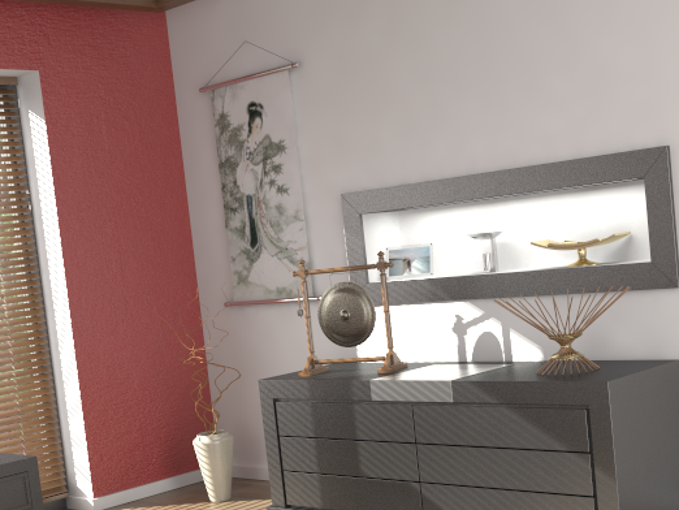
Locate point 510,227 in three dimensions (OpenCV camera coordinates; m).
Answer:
(0.73, -0.12, 4.97)

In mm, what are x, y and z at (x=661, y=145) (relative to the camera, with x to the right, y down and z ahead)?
(1154, -391, 4202)

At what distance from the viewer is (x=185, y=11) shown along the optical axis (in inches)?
233

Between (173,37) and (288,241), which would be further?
(173,37)

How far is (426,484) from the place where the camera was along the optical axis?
434 centimetres

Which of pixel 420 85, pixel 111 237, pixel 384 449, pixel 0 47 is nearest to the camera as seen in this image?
pixel 384 449

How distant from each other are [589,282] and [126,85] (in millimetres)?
2622

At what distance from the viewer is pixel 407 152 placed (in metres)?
5.00

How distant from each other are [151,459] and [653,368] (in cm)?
274

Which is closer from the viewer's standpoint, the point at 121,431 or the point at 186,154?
the point at 121,431

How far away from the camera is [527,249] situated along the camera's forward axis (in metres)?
4.92

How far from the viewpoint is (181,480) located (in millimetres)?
5828

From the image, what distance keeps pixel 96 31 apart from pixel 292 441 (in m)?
2.28

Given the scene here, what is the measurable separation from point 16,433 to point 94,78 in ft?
5.75

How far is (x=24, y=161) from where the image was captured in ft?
18.3

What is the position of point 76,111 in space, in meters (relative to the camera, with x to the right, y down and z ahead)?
(-1.26, -0.68, 5.57)

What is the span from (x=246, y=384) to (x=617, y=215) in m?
2.15

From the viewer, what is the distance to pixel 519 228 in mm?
4940

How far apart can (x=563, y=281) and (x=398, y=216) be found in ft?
3.65

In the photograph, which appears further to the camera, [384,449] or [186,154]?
[186,154]

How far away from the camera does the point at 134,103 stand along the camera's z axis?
5832 mm

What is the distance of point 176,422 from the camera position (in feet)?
19.2

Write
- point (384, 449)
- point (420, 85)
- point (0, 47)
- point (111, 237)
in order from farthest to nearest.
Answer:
point (111, 237) → point (0, 47) → point (420, 85) → point (384, 449)
